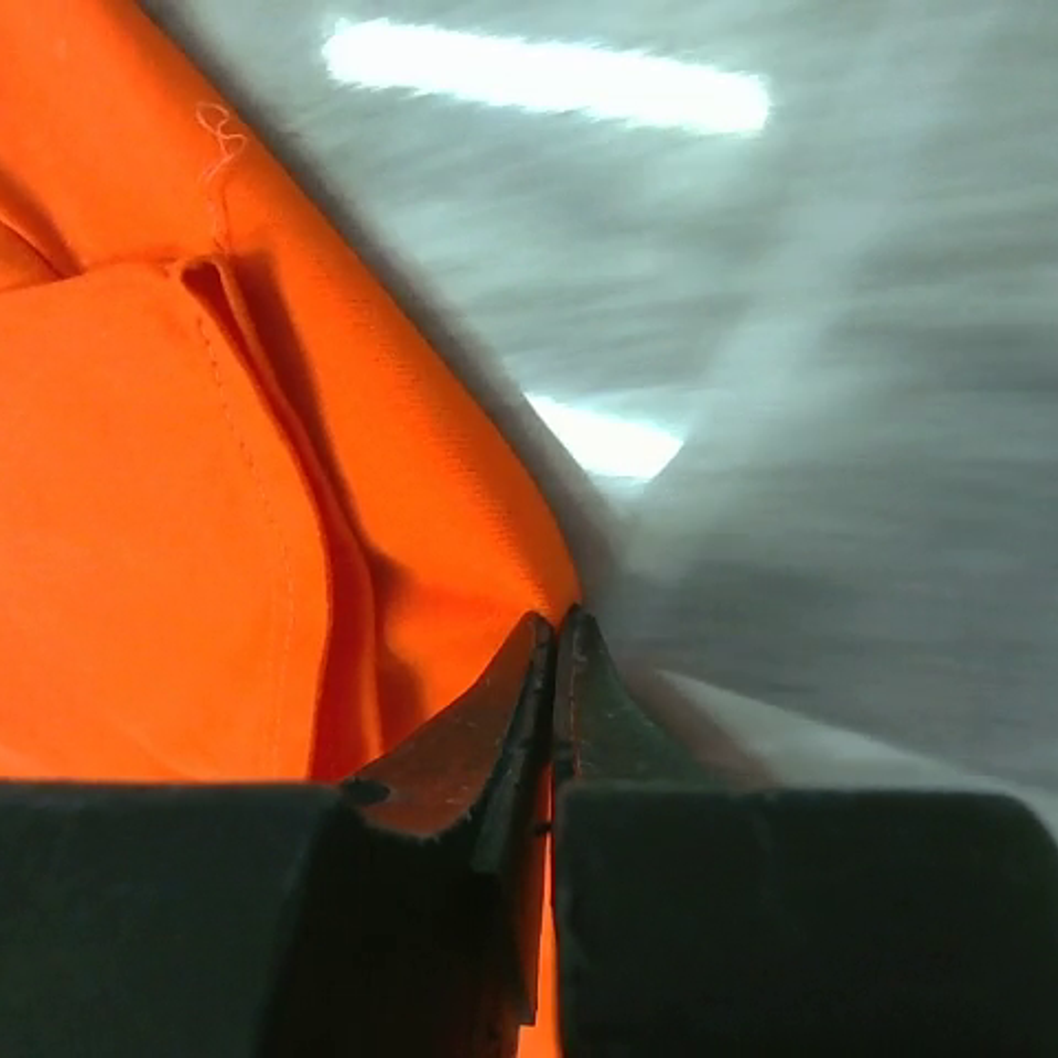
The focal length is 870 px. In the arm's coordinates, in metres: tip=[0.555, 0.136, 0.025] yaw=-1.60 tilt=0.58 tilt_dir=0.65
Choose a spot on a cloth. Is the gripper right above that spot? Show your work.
Cloth: at (203, 527)
Going straight down, the gripper lands at: (565, 625)
Error right in the image: about -0.074 m
Error up in the image: about 0.008 m
Image right, in the arm's axes = (cos(yaw), sin(yaw)) = (cos(-1.60), sin(-1.60)) = (-0.029, -1.000)
Image up, in the arm's axes = (-sin(yaw), cos(yaw)) = (1.000, -0.029)
Move = error right * image right + error up * image up = -0.074 * (-0.029, -1.000) + 0.008 * (1.000, -0.029) = (0.010, 0.074) m
Goal = tip + move = (0.555, 0.136) + (0.010, 0.074) = (0.565, 0.210) m
Length of the move = sqrt(0.010^2 + 0.074^2) = 0.075 m
Lined up (within 0.02 m)? 0.075 >= 0.02, so no
